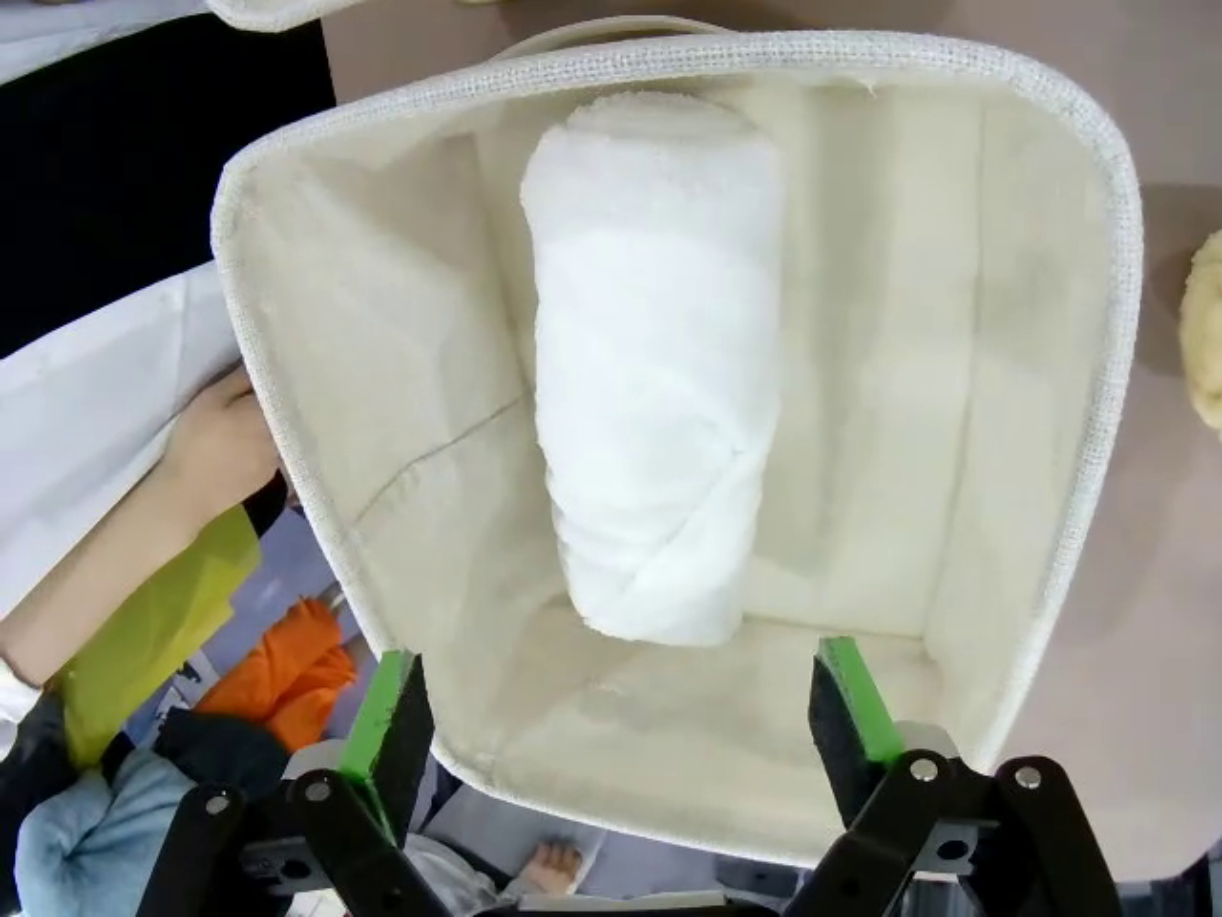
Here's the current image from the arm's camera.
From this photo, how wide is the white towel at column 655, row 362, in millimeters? 83 millimeters
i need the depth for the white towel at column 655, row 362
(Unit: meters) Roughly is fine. 0.21 meters
